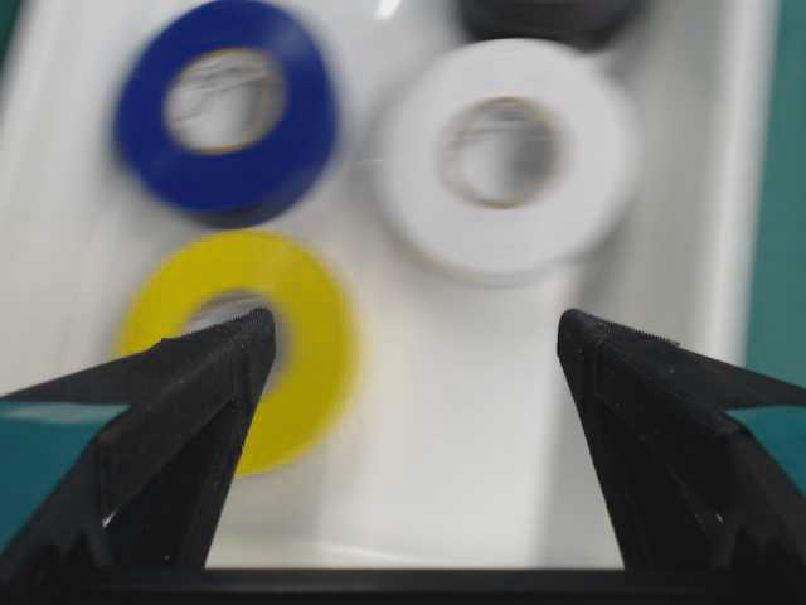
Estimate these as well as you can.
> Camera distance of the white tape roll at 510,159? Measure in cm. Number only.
26.0
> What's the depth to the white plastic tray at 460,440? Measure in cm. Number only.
24.4
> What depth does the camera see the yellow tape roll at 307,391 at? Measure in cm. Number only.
23.3
